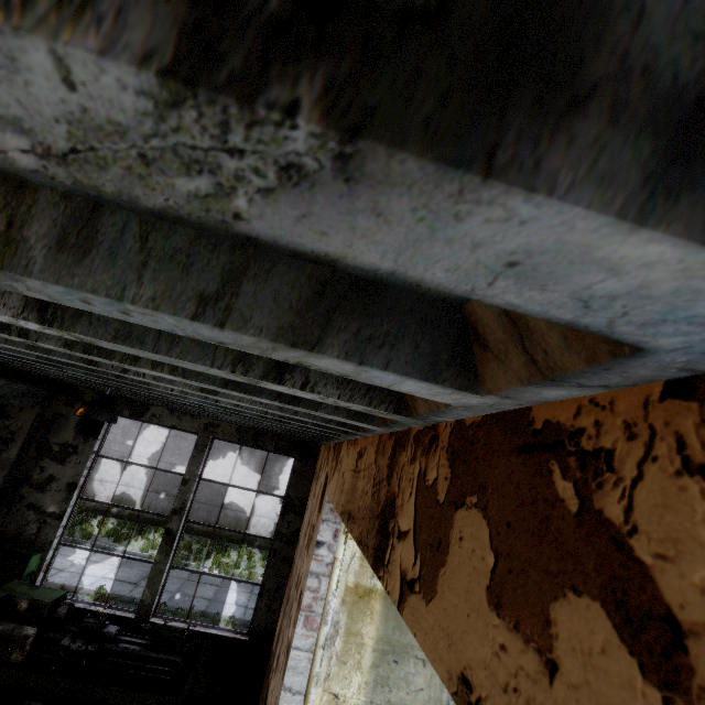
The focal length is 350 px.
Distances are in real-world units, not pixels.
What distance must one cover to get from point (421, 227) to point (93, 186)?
0.32 metres

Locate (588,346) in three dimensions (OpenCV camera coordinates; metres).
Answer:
(0.32, -0.01, 0.47)

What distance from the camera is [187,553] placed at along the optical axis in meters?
12.9

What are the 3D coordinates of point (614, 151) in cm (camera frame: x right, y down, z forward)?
(17, -13, 24)

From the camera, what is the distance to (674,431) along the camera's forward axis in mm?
437

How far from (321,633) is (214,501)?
45.3 ft

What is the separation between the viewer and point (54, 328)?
1.16 m

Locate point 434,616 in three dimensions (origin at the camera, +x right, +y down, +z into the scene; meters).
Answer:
(0.21, 0.67, 0.90)

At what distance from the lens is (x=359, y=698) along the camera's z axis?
345 centimetres

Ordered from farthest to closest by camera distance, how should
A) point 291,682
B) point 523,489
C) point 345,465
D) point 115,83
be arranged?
point 291,682 → point 345,465 → point 523,489 → point 115,83

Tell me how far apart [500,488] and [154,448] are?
1806 cm

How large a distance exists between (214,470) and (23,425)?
10.4 metres

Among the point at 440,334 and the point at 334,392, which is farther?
the point at 334,392

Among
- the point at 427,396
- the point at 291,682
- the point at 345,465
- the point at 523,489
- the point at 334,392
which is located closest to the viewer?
the point at 523,489

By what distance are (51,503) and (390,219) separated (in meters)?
8.55

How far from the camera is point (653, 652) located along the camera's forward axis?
40 cm

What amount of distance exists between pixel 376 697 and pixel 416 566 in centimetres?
362

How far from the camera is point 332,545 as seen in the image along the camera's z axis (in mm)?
3842

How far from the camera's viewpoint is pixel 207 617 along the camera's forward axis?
8797 millimetres

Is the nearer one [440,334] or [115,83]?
[115,83]

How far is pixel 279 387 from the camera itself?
1.25m

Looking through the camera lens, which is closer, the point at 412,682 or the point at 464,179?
the point at 464,179

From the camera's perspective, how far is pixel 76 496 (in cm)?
647
